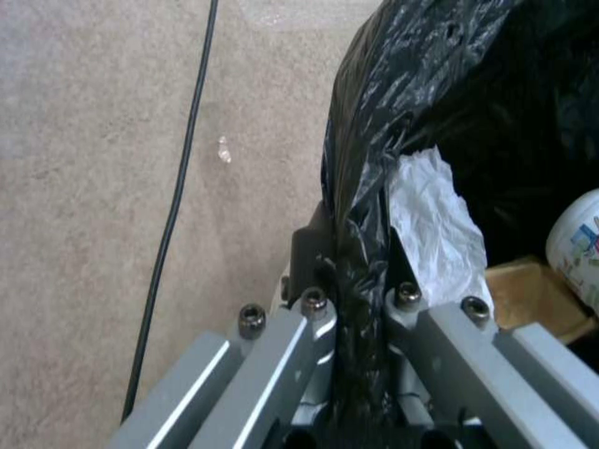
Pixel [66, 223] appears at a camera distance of 32.8 cm.
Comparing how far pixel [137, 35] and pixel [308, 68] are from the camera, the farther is pixel [308, 68].
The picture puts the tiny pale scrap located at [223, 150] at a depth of 39.6 cm.
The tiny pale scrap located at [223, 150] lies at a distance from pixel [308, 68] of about 17.4 cm.
